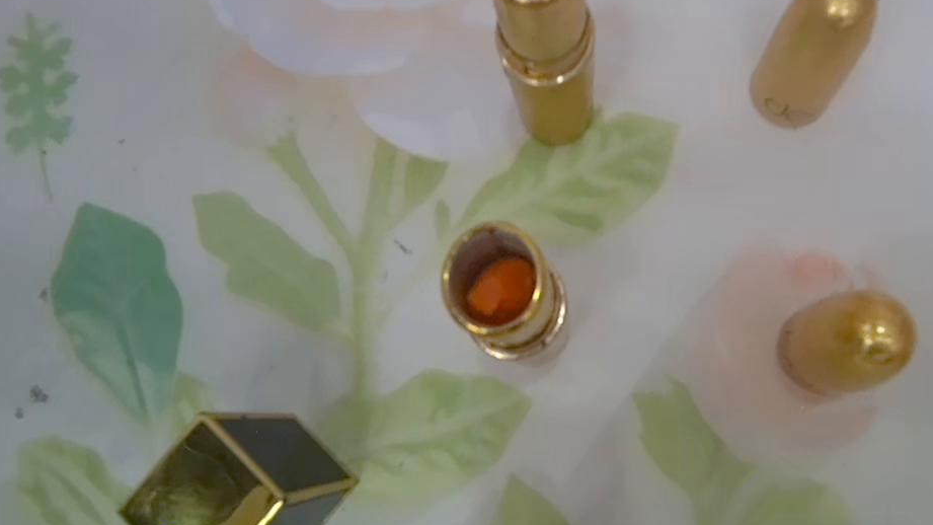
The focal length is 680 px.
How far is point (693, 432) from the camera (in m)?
0.153
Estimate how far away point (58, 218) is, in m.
0.168
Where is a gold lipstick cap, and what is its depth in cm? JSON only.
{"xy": [813, 51], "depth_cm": 13.8}
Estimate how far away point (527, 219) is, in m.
0.162
